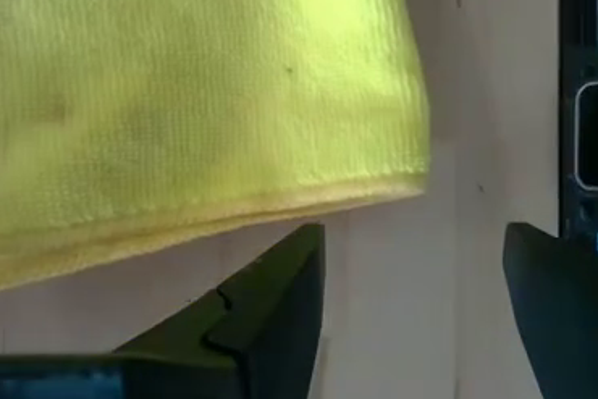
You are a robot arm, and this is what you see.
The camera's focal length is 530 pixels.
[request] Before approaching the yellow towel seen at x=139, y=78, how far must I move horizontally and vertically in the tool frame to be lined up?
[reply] Left: 7.8cm / up: 2.6cm.
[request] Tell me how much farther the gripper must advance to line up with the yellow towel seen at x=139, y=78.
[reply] 5.1cm.
